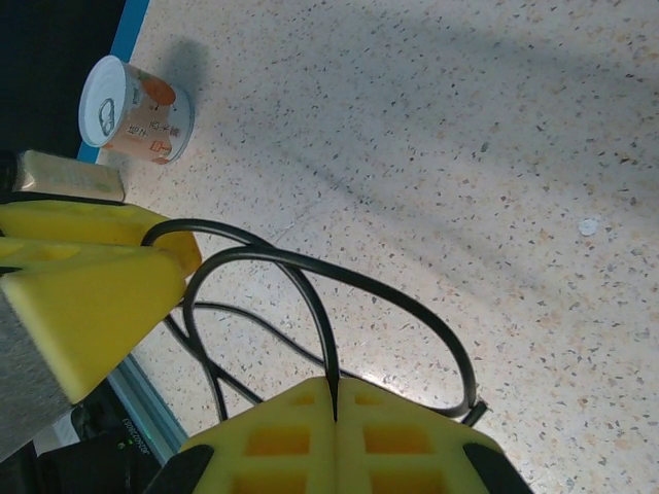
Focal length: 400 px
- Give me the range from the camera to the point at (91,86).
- around 13.3 inches
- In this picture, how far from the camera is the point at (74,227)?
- around 5.0 inches
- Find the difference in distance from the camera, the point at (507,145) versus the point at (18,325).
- around 4.8 inches
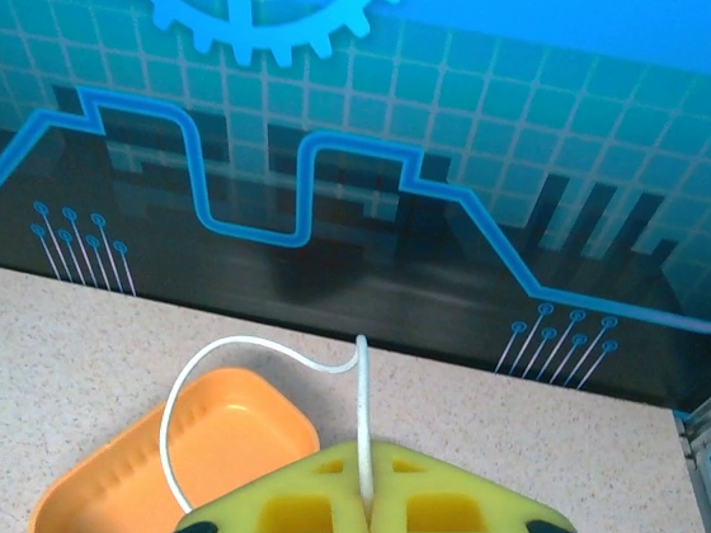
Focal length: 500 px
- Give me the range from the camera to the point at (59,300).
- around 26.0 inches
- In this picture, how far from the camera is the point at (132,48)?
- around 17.6 inches
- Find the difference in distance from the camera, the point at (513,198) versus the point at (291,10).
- around 3.0 inches
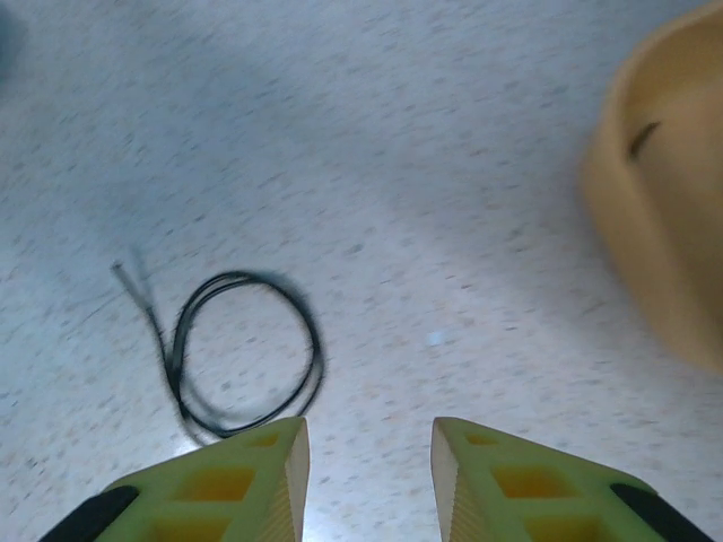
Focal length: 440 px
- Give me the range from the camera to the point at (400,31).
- around 10.1 inches
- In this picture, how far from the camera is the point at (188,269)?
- around 10.0 inches
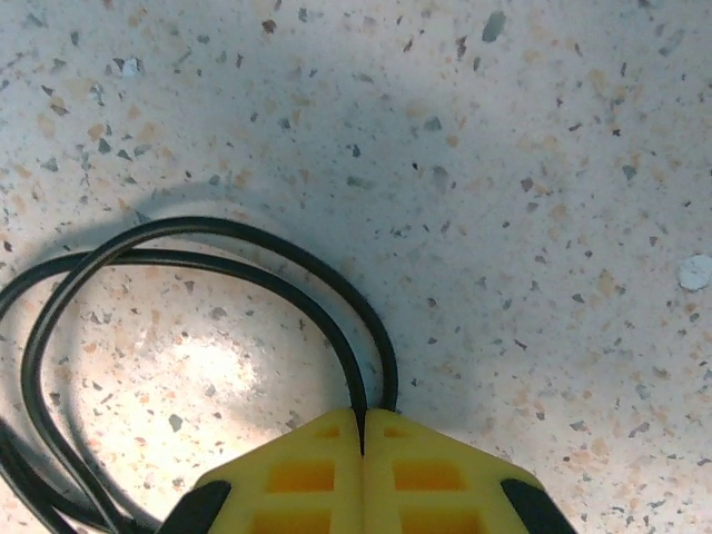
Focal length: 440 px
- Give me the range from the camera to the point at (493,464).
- around 2.6 inches
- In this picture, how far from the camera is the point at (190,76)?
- around 3.2 inches
